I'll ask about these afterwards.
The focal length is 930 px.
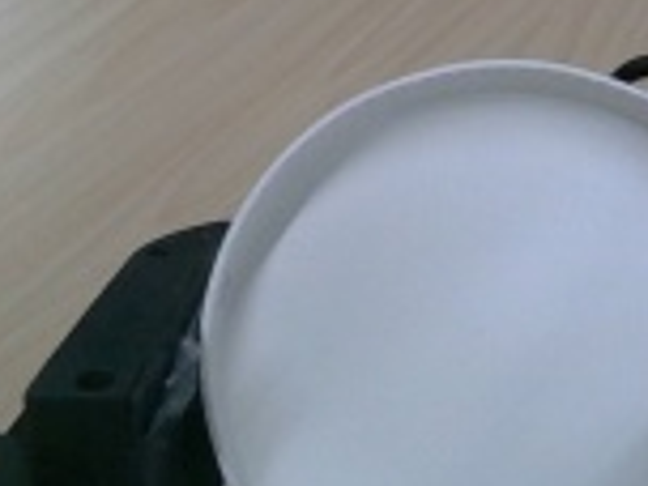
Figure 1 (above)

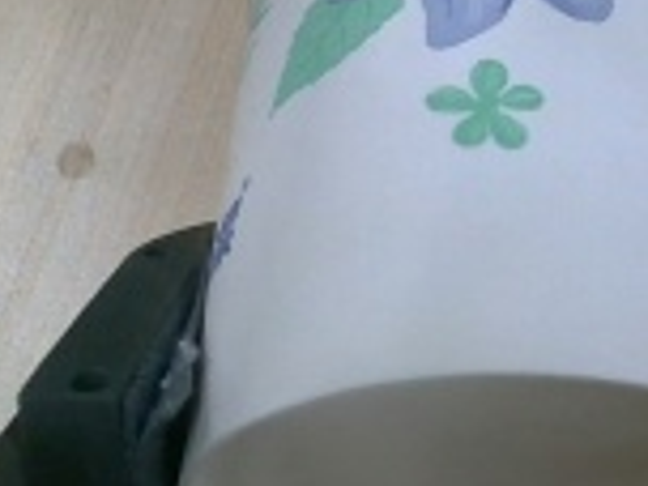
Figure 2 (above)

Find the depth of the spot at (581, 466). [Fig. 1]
7.8 centimetres.
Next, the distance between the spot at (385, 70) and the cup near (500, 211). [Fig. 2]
1.5 centimetres.
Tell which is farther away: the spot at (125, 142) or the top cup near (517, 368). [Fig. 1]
The spot at (125, 142).
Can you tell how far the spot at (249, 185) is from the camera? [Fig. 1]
37.1 centimetres.
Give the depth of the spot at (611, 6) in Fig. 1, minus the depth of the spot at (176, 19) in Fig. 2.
26.0 centimetres.
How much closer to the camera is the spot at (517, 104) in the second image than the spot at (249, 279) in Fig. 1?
2.0 centimetres.
